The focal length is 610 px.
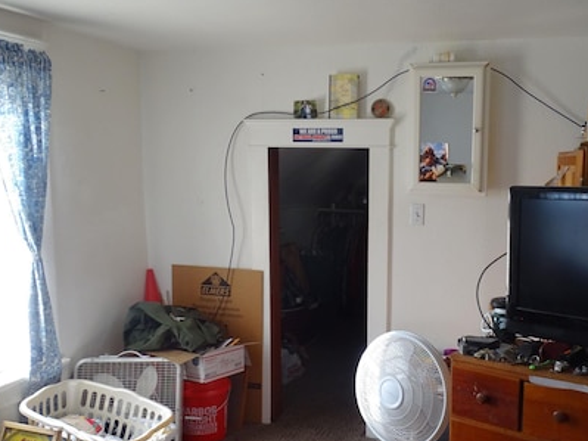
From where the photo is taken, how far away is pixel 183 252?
3785 mm

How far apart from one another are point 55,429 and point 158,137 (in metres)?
1.78

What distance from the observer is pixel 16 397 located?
117 inches

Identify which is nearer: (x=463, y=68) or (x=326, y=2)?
(x=326, y=2)

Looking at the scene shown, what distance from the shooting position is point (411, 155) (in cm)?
312

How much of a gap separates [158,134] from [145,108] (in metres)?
0.17

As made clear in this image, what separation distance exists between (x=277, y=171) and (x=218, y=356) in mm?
1084

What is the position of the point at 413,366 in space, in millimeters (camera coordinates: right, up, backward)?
(435, -533, -2179)

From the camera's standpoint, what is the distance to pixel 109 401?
123 inches

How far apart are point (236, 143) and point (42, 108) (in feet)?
3.35

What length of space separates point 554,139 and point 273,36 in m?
1.49

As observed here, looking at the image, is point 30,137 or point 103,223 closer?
point 30,137

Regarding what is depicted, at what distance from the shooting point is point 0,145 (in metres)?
2.84

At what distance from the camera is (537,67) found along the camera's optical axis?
2.95 m

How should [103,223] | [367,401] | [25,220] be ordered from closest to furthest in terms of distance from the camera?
[367,401] < [25,220] < [103,223]

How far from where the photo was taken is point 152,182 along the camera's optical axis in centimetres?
381

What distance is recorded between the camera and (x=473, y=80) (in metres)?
2.95

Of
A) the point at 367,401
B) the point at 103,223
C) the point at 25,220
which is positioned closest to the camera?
the point at 367,401

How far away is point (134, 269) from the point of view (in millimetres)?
3740

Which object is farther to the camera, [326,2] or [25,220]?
[25,220]

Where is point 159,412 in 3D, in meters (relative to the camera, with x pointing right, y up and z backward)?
(-0.63, -0.91, -2.95)

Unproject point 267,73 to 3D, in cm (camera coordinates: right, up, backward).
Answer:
(-14, 82, -349)

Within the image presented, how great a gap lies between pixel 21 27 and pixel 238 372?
2.03m
